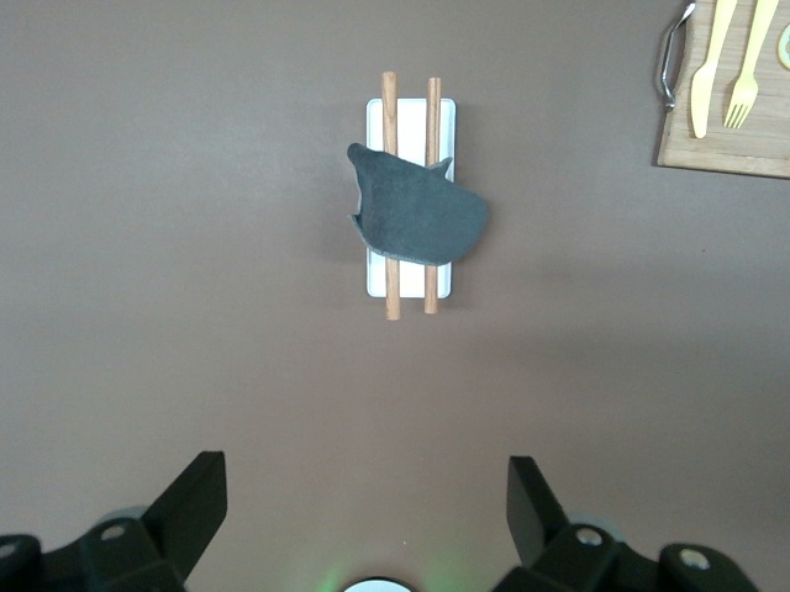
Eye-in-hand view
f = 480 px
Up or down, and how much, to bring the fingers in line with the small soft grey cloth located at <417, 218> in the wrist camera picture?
4.6 in up
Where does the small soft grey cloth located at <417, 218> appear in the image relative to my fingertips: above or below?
Above
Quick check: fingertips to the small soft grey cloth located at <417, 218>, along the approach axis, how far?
13.0 in
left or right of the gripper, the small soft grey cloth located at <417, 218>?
Right
